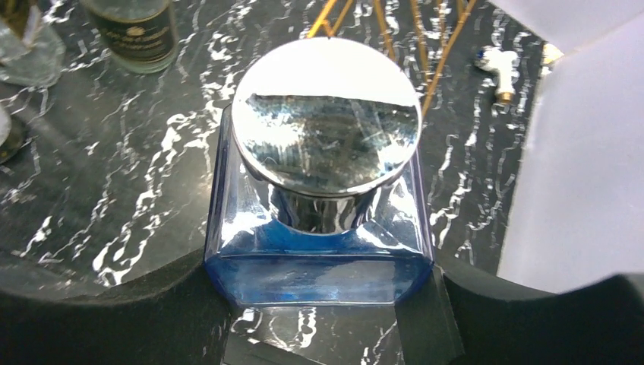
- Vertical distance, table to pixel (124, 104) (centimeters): 0.0
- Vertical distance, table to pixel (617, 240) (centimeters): 14.3
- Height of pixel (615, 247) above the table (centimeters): 14.1
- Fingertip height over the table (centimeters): 28.7
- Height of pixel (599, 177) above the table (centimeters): 11.2
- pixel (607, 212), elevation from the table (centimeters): 12.7
